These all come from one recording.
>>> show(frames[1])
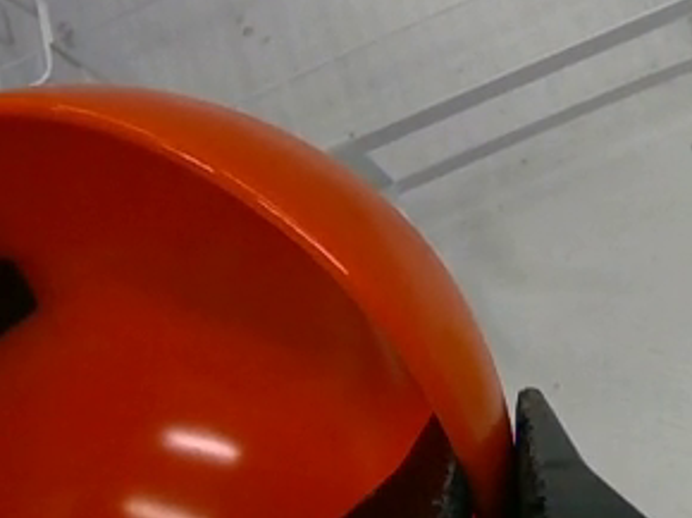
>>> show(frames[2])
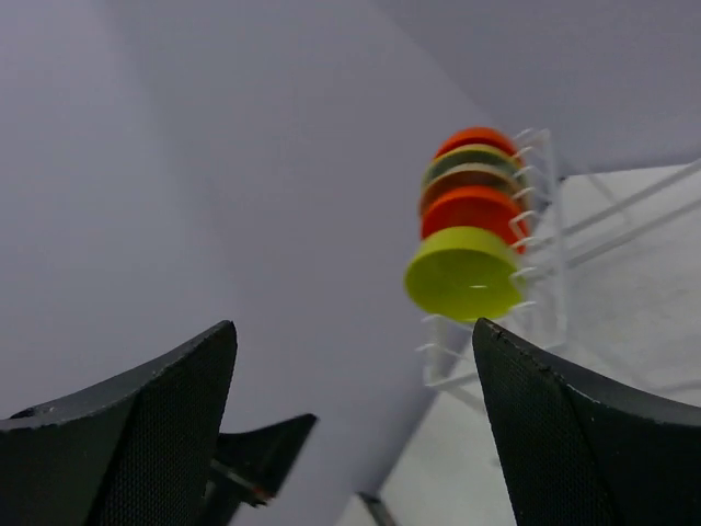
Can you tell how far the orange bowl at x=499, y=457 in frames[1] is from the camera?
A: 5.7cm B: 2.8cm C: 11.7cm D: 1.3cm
C: 11.7cm
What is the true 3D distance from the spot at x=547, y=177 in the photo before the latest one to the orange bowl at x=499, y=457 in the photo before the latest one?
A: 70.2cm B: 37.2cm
B: 37.2cm
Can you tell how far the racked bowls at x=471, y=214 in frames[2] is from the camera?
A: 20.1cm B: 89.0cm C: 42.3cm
C: 42.3cm
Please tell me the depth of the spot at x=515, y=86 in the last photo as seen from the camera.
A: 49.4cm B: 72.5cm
B: 72.5cm
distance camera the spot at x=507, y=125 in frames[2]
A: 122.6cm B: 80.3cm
B: 80.3cm
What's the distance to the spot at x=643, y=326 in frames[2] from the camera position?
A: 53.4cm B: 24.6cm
A: 53.4cm
